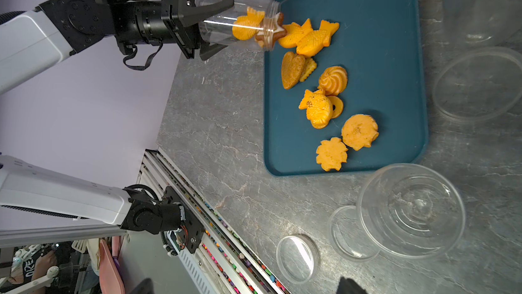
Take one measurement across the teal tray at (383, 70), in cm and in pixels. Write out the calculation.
Physical size ≈ 23.6 cm
Opposite edges: (264, 82), (424, 82)
Apparent size = 424 - 264 = 160 px
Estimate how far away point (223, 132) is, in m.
0.472
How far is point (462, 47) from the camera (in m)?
0.222
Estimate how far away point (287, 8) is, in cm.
37.9
